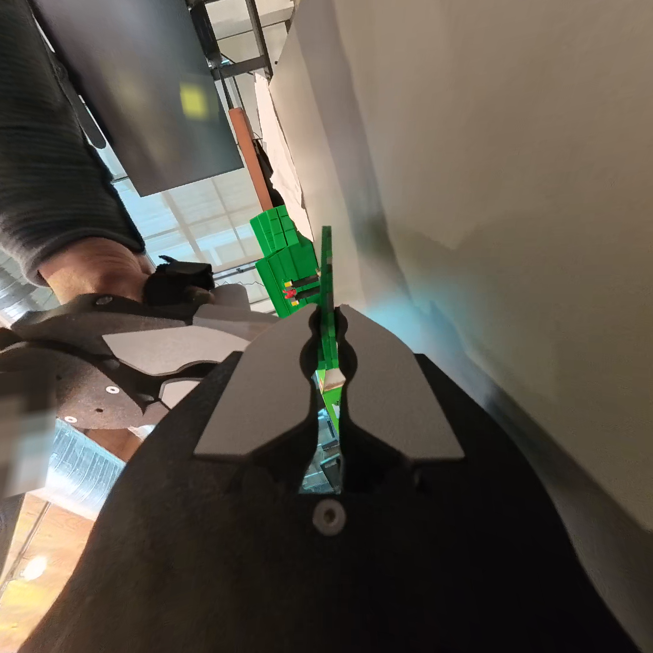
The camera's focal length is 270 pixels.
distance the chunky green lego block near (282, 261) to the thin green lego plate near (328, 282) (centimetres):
47.0
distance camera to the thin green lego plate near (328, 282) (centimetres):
14.1
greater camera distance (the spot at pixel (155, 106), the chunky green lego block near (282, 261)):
spot at pixel (155, 106)
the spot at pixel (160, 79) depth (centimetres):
206.6
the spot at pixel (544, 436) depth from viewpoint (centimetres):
6.5
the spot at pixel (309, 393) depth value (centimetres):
7.9
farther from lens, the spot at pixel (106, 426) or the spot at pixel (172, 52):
spot at pixel (172, 52)
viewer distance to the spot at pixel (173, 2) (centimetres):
186.2
